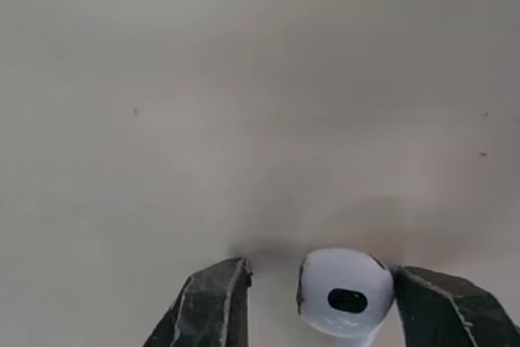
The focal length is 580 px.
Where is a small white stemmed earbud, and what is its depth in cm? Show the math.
Pixel: (346, 286)
Edges: (305, 319), (383, 319)
Size in the image = 383 - 305 = 78 px
Actual size: about 1.3 cm
Depth = focal length * actual size / size in the image = 580 * 1.3 / 78 = 9.7 cm
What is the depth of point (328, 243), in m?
0.10
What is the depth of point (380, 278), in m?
0.10
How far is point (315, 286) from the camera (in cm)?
9.9
